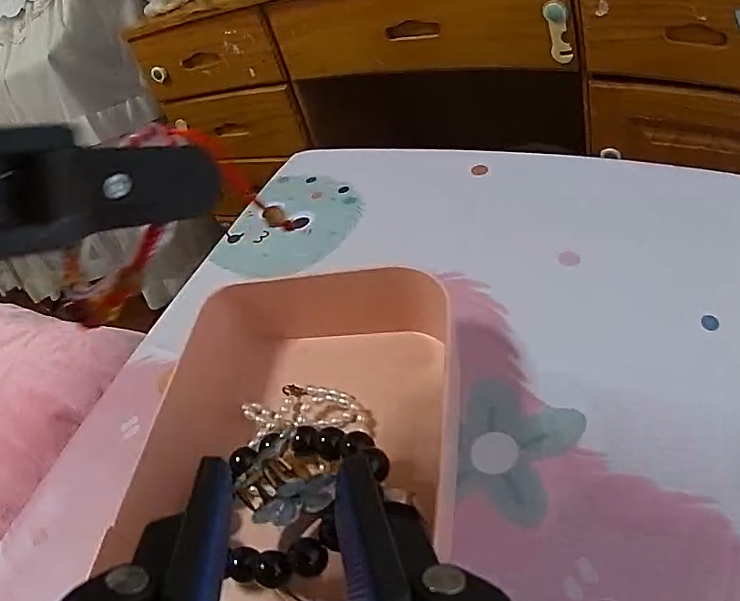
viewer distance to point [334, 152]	465 mm
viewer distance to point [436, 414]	256 mm
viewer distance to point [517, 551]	201 mm
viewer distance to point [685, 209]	317 mm
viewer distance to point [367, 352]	293 mm
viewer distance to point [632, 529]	194 mm
